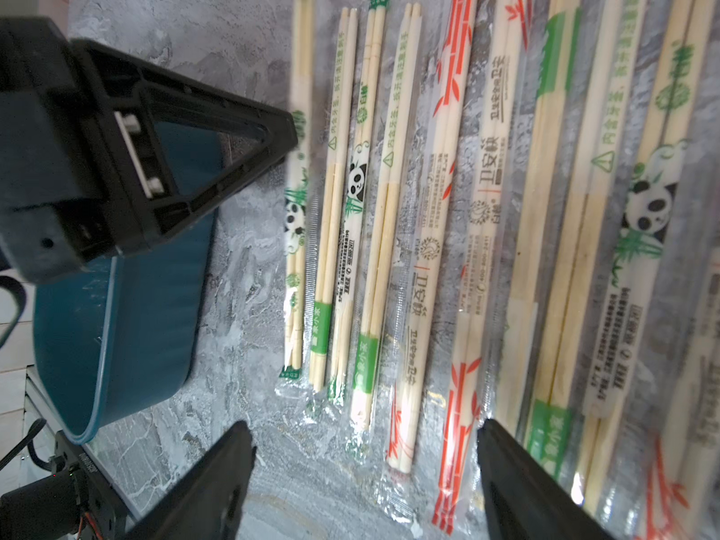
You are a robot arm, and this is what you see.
Q: lateral offset of the shallow dark teal plastic tray @ (116, 317) from the end effector's fingertips. 153 mm to the left
How far does the arm still need to advance before the fingertips are even with the shallow dark teal plastic tray @ (116, 317)? 86 mm
